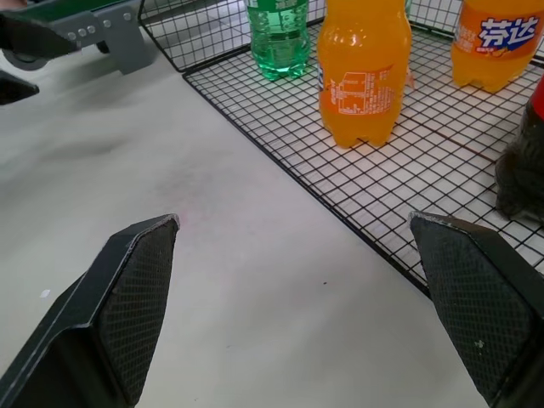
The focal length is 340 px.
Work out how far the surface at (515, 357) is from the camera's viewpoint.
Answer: Depth: 2.4 inches.
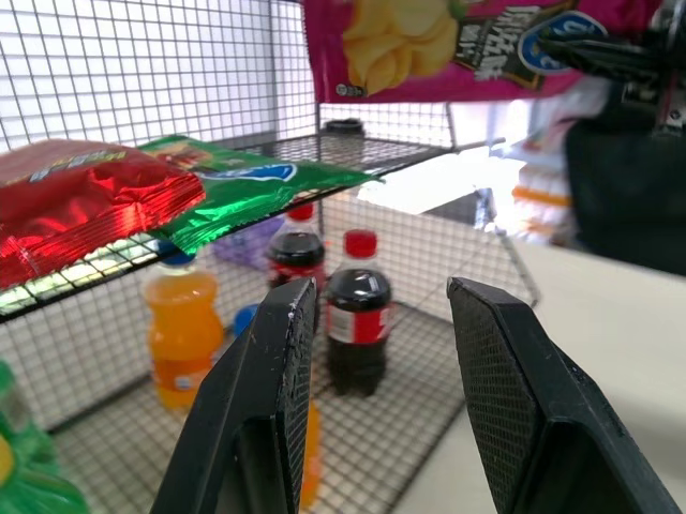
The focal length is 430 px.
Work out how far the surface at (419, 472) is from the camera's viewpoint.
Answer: Depth: 12.5 inches.
